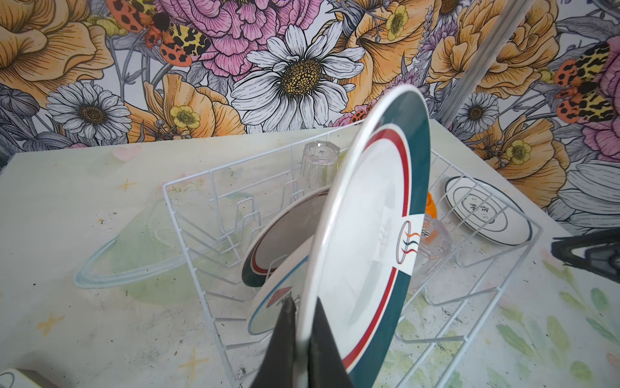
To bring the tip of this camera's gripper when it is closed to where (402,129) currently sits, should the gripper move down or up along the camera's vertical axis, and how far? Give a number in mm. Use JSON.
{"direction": "up", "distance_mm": 88}

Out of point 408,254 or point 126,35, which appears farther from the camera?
point 126,35

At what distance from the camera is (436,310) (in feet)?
1.127

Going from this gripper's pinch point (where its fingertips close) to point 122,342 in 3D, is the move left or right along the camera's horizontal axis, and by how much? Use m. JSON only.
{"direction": "left", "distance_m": 0.219}

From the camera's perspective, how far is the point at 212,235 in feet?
1.225

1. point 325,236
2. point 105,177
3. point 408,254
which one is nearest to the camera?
point 325,236

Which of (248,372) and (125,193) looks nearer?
(248,372)

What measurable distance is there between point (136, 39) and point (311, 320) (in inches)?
20.53

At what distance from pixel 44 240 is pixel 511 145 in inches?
42.08

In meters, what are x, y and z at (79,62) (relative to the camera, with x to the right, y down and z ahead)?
(-0.394, -0.206, 0.385)

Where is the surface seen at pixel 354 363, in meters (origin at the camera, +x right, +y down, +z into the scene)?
(0.038, 0.120, 0.158)

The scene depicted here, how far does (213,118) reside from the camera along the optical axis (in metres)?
0.533

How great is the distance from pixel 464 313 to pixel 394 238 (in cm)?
27.0

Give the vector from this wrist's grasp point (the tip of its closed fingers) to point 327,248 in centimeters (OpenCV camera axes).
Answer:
(0.9, -3.1, -1.9)

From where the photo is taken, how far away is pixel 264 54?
0.473 metres

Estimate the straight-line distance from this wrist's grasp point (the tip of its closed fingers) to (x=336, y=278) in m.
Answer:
0.047

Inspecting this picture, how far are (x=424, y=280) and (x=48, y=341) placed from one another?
0.522m

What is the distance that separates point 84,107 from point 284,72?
41.1 cm

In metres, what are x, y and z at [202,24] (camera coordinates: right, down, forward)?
(-0.185, -0.283, 0.405)

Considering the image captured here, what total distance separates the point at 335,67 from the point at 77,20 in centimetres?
48.8

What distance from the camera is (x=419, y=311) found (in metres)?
0.338

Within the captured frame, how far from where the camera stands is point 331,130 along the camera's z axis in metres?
0.628

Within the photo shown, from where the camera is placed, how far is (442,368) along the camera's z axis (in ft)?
0.967

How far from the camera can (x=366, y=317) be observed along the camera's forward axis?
174 millimetres

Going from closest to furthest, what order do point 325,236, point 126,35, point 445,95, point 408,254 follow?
point 325,236
point 408,254
point 126,35
point 445,95

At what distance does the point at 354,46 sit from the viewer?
1.720 ft

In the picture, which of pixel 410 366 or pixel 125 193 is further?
pixel 125 193
